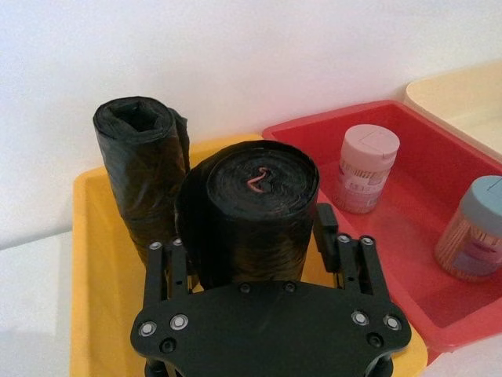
the pink-labelled jar at (370,147) longest visible dimension: 0.091 m.
the pink-labelled jar at (370,147) camera depth: 0.282 m.
the pink-labelled jar at (370,147) width: 0.048 m.
distance from camera to the garbage bag at (142,133): 0.158 m.
the pink-labelled jar at (370,147) distance from the garbage bag at (142,133): 0.208 m.
